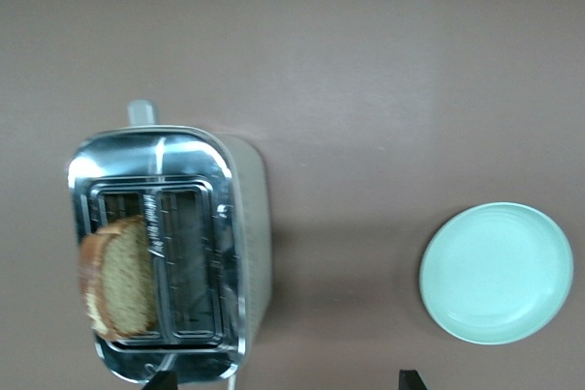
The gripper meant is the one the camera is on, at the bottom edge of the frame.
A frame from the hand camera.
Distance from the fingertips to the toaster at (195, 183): 22 cm.
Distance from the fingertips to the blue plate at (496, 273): 44 cm.
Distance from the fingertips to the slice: 23 cm.
